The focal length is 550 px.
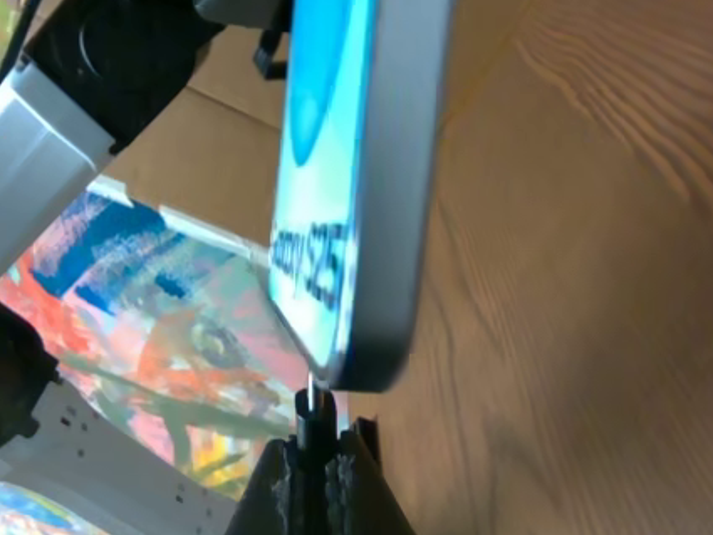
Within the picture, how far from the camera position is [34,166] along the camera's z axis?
24.4 centimetres

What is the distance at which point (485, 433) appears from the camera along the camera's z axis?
461 mm

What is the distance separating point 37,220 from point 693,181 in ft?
1.316

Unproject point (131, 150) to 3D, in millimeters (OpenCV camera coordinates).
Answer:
(-349, -183, 814)

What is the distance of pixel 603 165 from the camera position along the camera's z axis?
1.531 feet

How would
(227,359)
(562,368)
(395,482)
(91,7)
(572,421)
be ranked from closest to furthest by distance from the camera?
(91,7) → (572,421) → (562,368) → (395,482) → (227,359)

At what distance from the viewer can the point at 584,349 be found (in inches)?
15.91

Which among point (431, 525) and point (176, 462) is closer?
point (431, 525)

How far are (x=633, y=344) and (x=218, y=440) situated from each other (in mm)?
1040

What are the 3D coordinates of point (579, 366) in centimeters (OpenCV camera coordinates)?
(15.6, 7.0, 40.2)

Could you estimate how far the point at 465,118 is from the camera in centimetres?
75.9

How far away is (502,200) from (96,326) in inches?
31.94

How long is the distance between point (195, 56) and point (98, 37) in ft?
0.134

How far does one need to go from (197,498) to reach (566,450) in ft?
0.887

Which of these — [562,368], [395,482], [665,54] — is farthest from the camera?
[395,482]

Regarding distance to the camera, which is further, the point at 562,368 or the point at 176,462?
the point at 176,462

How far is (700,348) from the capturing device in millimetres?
328

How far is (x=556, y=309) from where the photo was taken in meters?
0.448

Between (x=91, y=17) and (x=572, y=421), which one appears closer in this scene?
(x=91, y=17)

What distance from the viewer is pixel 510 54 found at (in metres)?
0.709

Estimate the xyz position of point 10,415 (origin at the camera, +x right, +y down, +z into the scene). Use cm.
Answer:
(-21.7, 9.3, 31.8)

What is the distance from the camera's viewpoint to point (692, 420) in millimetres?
315

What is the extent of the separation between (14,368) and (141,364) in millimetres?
794
